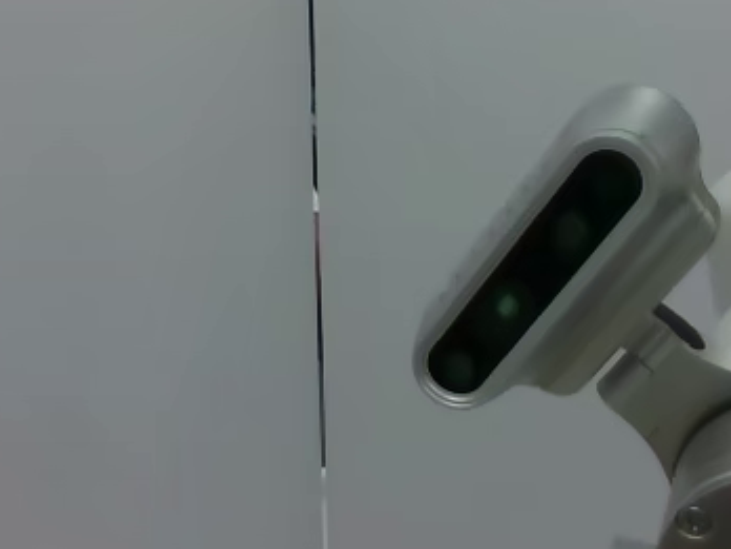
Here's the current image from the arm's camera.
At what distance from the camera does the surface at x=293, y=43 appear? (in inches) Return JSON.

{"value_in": 34.9}

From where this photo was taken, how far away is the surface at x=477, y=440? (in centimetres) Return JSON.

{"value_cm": 85.4}

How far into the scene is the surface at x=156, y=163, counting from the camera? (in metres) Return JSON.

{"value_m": 0.697}

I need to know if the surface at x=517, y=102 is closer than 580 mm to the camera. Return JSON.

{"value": false}

